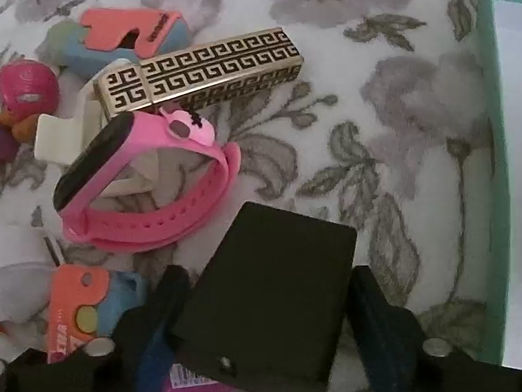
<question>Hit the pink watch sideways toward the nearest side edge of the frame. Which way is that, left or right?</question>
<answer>left</answer>
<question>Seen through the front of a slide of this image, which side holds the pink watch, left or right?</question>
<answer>left</answer>
